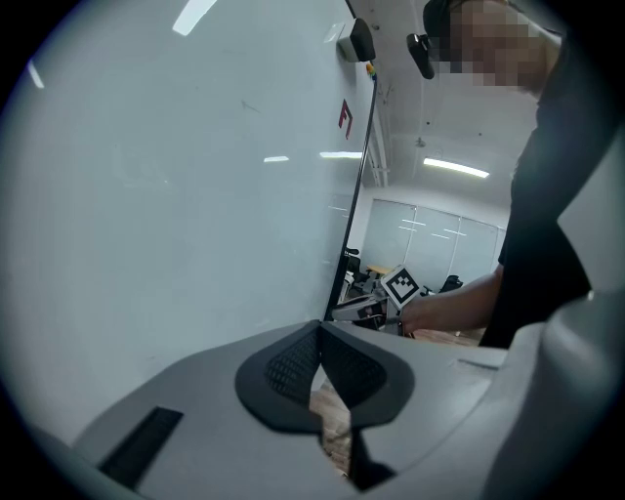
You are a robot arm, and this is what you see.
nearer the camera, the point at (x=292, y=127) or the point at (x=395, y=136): the point at (x=292, y=127)
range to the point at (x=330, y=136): 17.7 centimetres
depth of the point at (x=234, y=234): 10.2 centimetres
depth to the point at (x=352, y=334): 8.4 centimetres
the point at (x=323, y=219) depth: 22.6 centimetres
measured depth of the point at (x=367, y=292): 325.6 centimetres
